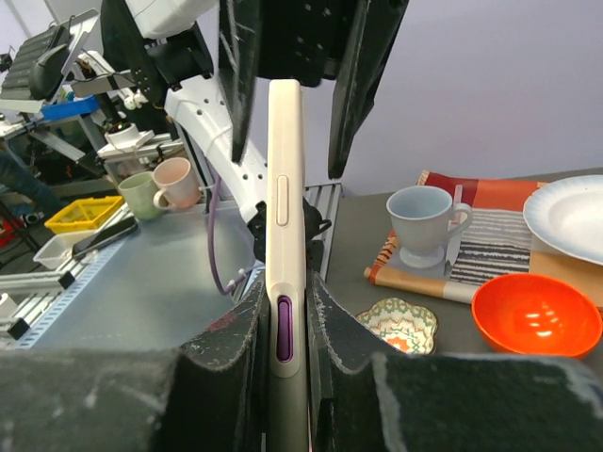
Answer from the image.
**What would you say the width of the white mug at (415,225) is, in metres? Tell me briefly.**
For the white mug at (415,225), the width is 0.103 m.

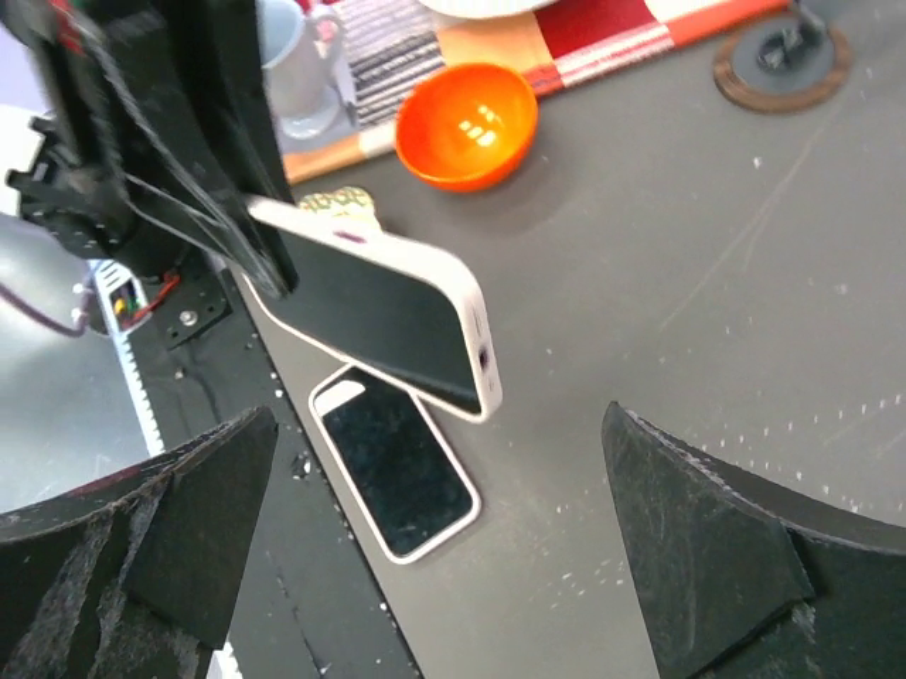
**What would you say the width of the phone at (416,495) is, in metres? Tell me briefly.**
For the phone at (416,495), the width is 0.076 m.

